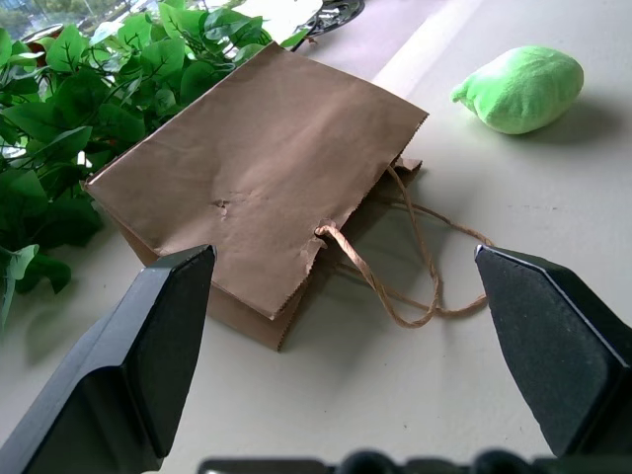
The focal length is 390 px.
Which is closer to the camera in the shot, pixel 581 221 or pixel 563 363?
pixel 563 363

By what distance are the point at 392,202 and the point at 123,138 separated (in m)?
0.264

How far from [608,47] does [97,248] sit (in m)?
0.503

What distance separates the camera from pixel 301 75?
304mm

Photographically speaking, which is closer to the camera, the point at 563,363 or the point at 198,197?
the point at 563,363

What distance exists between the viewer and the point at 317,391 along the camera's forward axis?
0.686 feet

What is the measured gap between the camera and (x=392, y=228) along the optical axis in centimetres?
27.4

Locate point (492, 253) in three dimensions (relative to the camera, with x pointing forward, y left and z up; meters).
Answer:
(0.098, -0.044, -0.003)

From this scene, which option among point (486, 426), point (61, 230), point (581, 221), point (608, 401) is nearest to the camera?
point (608, 401)

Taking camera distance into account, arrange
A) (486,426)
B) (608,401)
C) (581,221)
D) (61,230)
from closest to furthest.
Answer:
(608,401) < (486,426) < (581,221) < (61,230)

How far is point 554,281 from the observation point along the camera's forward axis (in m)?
0.074

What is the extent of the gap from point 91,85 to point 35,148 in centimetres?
7.8

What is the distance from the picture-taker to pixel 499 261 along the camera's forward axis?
0.310 feet

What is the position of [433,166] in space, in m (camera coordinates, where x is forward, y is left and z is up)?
(0.308, -0.091, 0.060)

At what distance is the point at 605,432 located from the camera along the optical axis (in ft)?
0.209

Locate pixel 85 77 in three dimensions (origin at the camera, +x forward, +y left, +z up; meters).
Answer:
(0.362, 0.217, 0.155)

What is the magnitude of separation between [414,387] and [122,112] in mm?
350

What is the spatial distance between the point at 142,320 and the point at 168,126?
0.770ft

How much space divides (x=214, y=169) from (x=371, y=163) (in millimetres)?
104

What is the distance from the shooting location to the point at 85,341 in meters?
0.064

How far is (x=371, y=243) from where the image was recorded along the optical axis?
26.9 cm

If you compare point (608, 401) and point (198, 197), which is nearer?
point (608, 401)

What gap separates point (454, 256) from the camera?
248 millimetres
